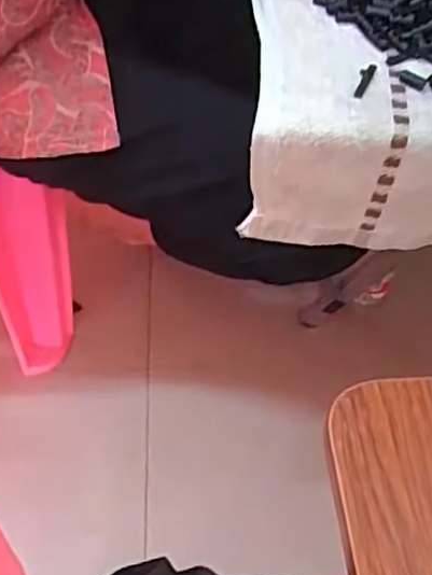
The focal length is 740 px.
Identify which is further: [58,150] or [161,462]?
[161,462]

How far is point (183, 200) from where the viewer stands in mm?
645

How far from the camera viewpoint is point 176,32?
67.9 centimetres

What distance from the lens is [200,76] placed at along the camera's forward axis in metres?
0.655

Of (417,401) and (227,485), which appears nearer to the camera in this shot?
(417,401)

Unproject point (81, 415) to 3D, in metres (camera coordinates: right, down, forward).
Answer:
(-0.157, 0.149, 0.874)

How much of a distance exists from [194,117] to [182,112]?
0.012 metres

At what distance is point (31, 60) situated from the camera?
61.8cm

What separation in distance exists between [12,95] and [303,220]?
265 millimetres

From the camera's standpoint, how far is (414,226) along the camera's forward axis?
1.803 ft

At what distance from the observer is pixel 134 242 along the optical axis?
100.1 cm

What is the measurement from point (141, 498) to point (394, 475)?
0.567 meters

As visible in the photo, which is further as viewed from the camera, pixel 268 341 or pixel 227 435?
pixel 268 341

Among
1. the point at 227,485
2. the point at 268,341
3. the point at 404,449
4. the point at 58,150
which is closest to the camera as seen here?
the point at 404,449

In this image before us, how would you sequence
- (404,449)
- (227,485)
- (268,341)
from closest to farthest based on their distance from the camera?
(404,449), (227,485), (268,341)

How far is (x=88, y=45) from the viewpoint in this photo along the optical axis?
62.4 cm

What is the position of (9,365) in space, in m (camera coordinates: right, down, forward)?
(-0.248, 0.094, 0.900)

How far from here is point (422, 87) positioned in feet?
1.677

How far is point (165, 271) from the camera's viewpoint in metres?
0.994

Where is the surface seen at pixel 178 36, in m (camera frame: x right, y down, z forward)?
(-0.034, -0.230, 0.677)

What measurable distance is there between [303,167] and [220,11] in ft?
0.788

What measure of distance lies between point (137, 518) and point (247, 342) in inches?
10.64

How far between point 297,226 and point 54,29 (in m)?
0.273
